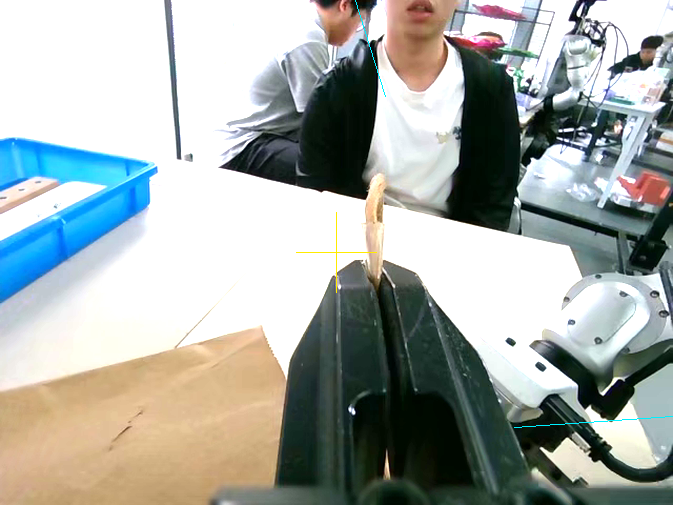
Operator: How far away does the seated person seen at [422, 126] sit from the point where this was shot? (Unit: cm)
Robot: 87.9 cm
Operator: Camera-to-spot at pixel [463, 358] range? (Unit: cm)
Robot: 6.5 cm
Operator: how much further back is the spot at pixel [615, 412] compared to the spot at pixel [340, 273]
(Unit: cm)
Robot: 17.6 cm
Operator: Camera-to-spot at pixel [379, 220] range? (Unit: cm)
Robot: 9.9 cm
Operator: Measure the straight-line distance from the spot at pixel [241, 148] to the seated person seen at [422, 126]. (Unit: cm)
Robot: 69.4 cm
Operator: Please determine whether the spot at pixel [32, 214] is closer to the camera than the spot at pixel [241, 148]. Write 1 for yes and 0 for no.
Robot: 1
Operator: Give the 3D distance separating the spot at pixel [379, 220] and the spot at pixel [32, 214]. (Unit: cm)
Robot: 51.5 cm
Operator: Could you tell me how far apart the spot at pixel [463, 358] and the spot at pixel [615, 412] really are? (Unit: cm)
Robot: 26.3 cm
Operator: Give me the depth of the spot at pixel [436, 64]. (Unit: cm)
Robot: 85.1 cm
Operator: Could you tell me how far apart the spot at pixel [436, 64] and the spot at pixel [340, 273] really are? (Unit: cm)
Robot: 88.7 cm
